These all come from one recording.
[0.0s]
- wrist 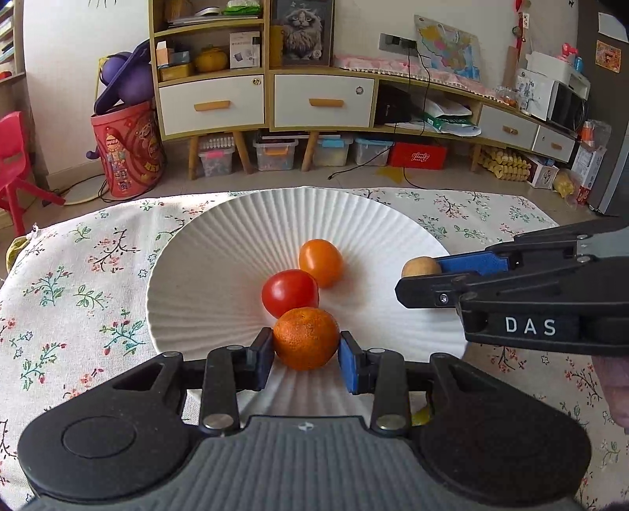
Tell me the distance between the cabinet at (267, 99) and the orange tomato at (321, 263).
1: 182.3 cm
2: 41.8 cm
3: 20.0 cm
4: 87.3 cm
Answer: 4
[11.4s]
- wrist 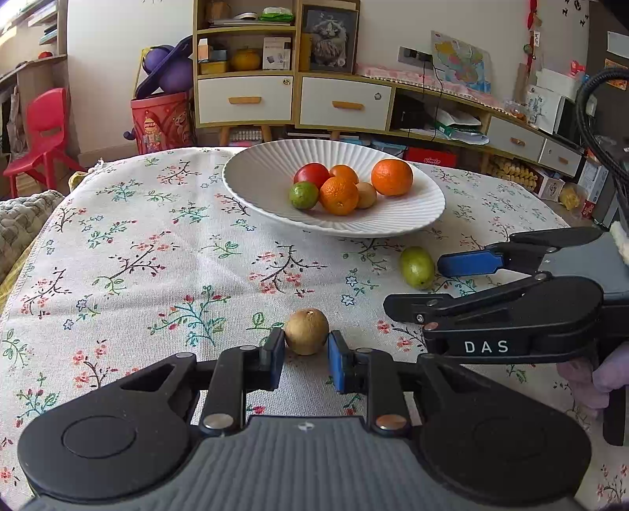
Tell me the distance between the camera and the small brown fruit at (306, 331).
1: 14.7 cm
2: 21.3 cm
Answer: 1
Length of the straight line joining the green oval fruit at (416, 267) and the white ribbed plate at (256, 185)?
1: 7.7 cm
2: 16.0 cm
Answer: 2
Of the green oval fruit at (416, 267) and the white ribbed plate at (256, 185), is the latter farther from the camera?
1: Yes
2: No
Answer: 1
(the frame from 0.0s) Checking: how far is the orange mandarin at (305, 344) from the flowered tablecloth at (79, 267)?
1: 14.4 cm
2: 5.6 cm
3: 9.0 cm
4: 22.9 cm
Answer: 4
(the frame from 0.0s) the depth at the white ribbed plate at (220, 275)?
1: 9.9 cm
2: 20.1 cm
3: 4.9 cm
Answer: 2
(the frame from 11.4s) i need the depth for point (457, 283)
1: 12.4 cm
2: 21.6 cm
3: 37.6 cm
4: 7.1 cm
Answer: 2
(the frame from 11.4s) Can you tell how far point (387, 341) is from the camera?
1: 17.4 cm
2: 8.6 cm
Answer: 1
